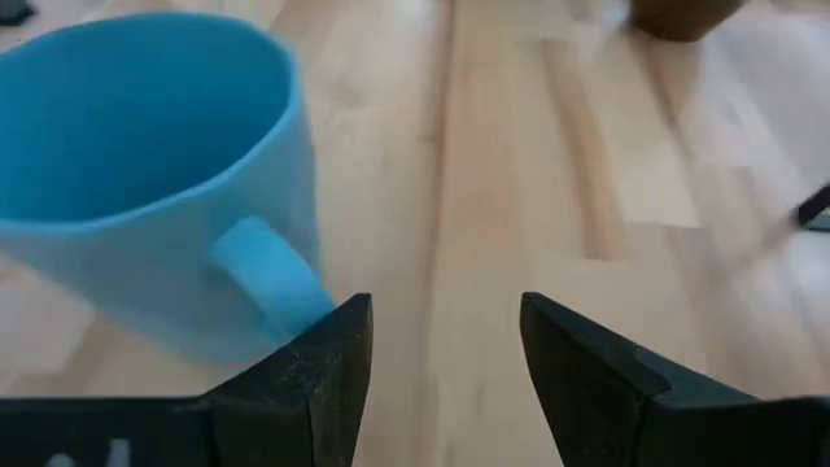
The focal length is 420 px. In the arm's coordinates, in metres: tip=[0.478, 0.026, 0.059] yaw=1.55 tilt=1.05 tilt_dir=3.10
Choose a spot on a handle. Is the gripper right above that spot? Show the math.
Handle: pixel (254, 254)
Going straight down, the gripper lands at: (433, 394)
Error right in the image ~ -0.045 m
Error up in the image ~ -0.001 m
Image right, in the arm's axes = (cos(yaw), sin(yaw)) = (cos(1.55), sin(1.55)) = (0.021, 1.000)
Image up, in the arm's axes = (-sin(yaw), cos(yaw)) = (-1.000, 0.021)
Move = error right * image right + error up * image up = -0.045 * (0.021, 1.000) + (-0.001) * (-1.000, 0.021) = (0.000, -0.045) m
New position = tip + move = (0.478, 0.026) + (0.000, -0.045) = (0.478, -0.019) m
Distance to move = sqrt(0.000**2 + (-0.045)**2) = 0.045 m
Lined up (within 0.02 m)? 0.045 >= 0.02, so no
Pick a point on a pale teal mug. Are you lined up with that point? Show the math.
Pale teal mug: pixel (157, 151)
Going straight down, the gripper lands at: (433, 394)
Error right in the image ~ -0.099 m
Error up in the image ~ 0.060 m
Image right, in the arm's axes = (cos(yaw), sin(yaw)) = (cos(1.55), sin(1.55)) = (0.021, 1.000)
Image up, in the arm's axes = (-sin(yaw), cos(yaw)) = (-1.000, 0.021)
Move = error right * image right + error up * image up = -0.099 * (0.021, 1.000) + 0.060 * (-1.000, 0.021) = (-0.062, -0.098) m
New position = tip + move = (0.478, 0.026) + (-0.062, -0.098) = (0.416, -0.072) m
Distance to move = sqrt((-0.062)**2 + (-0.098)**2) = 0.116 m
Lined up (within 0.02 m)? 0.116 >= 0.02, so no
